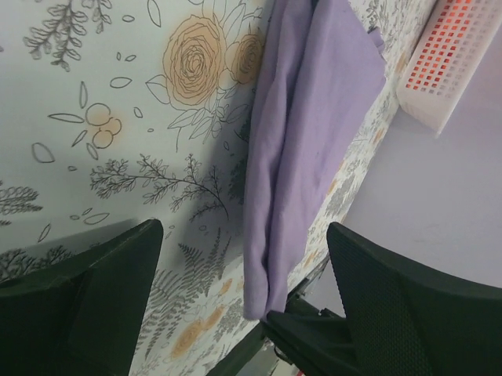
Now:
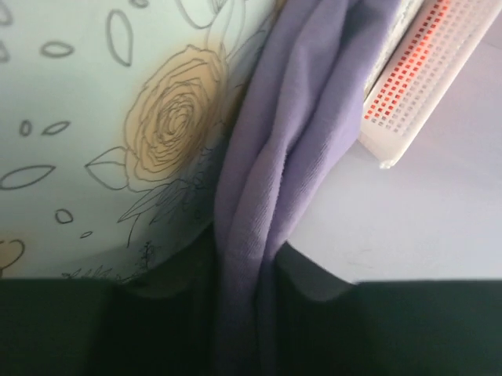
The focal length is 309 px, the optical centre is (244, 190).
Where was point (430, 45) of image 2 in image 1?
[468, 0]
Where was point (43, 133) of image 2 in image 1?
[125, 60]
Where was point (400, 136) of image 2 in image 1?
[445, 98]
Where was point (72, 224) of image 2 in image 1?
[142, 119]
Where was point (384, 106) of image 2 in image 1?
[425, 71]
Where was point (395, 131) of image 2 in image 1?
[439, 93]
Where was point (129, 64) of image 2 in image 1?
[160, 26]
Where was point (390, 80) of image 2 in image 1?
[428, 44]
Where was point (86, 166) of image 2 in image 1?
[146, 83]
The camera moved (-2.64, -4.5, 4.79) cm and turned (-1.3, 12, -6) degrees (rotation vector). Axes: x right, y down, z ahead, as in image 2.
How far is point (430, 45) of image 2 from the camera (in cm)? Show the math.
Match in image 1: (468, 0)
Lens distortion: small
Without the rotation = (468, 0) rotated by (1.3, -12, 6) degrees = (399, 33)
Disparity in x = 399 - 430 = -31 px
Pixels from centre = 399 - 244 = 155 px
Depth = (focal length * move right - pixels from centre * move ahead) / disparity = (309 * (-2.64) - 155 * 4.79) / (-31) = (-815.76 - 742.45) / (-31) = -1558.21 / (-31) = 50.3 cm
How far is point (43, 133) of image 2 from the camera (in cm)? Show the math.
Match in image 1: (125, 60)
Lens distortion: small
Without the rotation = (125, 60) rotated by (1.3, -12, 6) degrees = (58, 20)
Disparity in y = 20 - 133 = -113 px
Pixels from centre = 20 - 190 = -170 px
Depth = (focal length * move down - pixels from centre * move ahead) / disparity = (309 * (-4.5) - (-170) * 4.79) / (-113) = (-1390.5 - (-814.3)) / (-113) = -576.2 / (-113) = 5.1 cm
